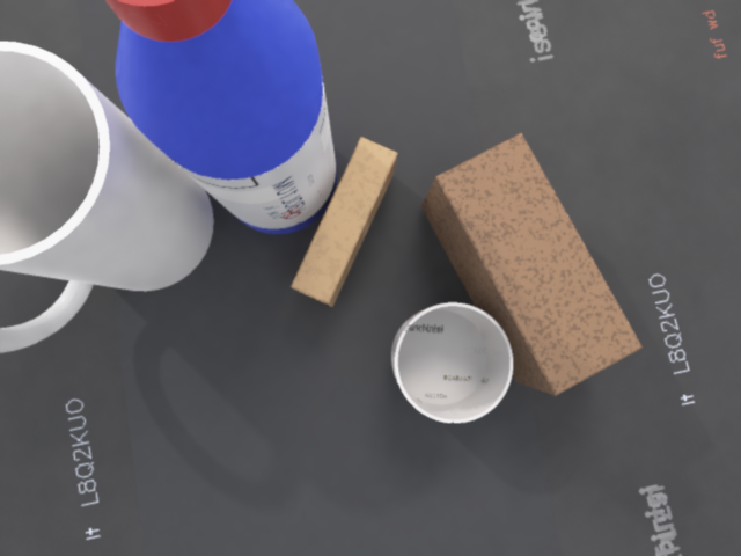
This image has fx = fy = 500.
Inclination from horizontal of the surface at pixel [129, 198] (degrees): 90
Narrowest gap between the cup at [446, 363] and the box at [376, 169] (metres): 0.036
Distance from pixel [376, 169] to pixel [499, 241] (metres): 0.067
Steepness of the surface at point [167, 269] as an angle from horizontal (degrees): 90
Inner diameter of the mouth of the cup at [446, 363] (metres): 0.050
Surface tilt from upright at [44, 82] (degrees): 0
